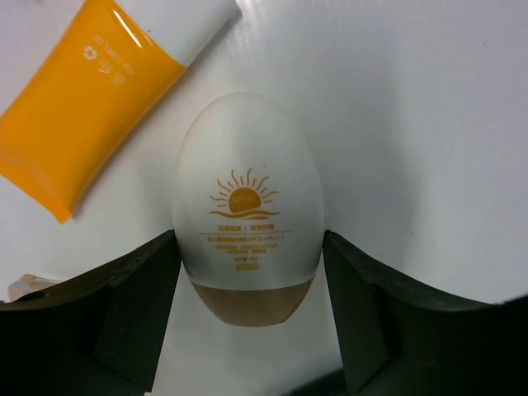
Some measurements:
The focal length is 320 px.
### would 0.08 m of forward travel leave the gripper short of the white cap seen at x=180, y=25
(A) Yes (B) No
B

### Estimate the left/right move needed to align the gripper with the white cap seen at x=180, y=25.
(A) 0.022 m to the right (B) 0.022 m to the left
B

